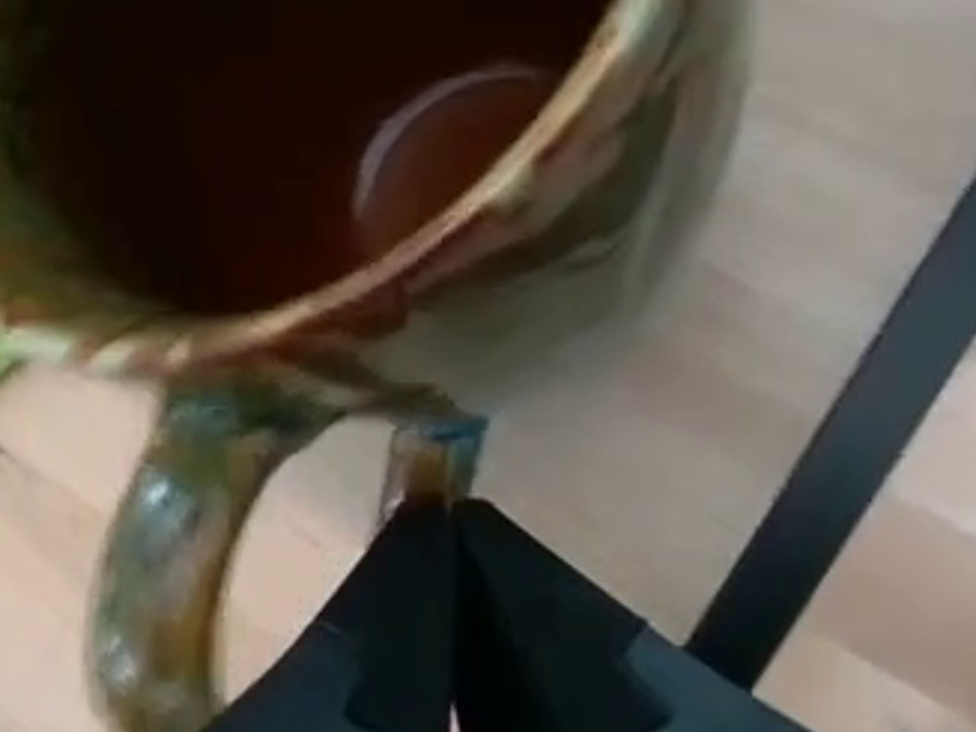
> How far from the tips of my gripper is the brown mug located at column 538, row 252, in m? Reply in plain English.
The brown mug located at column 538, row 252 lies roughly 0.036 m from the fingertips.
